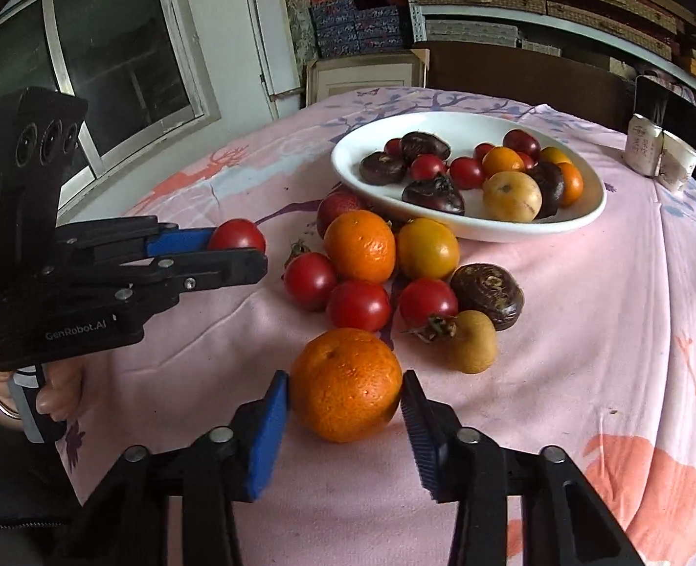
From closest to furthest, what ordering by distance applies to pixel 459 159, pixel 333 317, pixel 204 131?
pixel 333 317 < pixel 459 159 < pixel 204 131

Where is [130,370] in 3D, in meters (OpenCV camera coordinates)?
(-0.144, 0.055, 0.155)

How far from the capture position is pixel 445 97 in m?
0.527

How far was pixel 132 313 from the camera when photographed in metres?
0.083

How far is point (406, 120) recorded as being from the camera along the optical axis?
0.323m

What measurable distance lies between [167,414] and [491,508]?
0.522 ft

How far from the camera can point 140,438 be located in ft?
0.387

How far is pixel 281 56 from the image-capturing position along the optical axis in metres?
1.210

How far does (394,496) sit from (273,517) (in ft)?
0.166

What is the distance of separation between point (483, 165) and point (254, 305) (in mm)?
212

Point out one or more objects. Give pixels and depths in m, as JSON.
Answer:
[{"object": "orange mandarin", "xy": [346, 385], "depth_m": 0.099}]

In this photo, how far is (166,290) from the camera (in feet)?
0.338

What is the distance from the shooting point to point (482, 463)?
6.1 cm

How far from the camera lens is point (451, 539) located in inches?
3.06

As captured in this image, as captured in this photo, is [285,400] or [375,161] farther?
[375,161]

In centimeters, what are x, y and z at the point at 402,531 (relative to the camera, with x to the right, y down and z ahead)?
(2.1, 9.3, 8.4)

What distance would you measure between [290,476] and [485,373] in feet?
0.334
